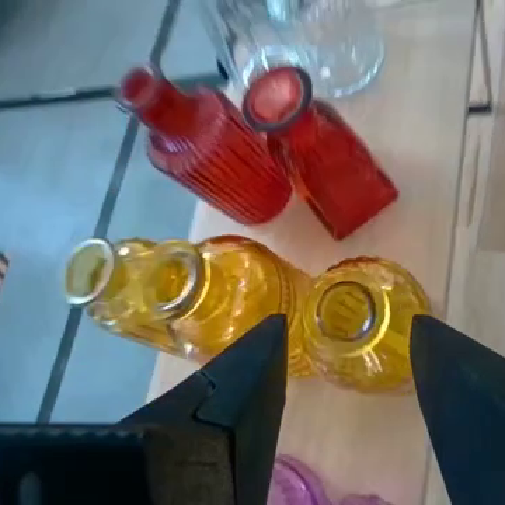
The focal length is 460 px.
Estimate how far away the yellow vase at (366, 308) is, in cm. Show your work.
True span ≈ 5.6 cm
Edge pixels: (347, 386), (379, 259)
Span in the image = √((379 - 347)² + (386 - 259)²) = 131 px
Distance = focal length · true span / span in the image = 460 · 5.6 / 131 = 19.7 cm
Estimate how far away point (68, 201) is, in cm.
211.8
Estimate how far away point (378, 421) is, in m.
0.255
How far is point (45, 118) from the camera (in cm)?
242.3
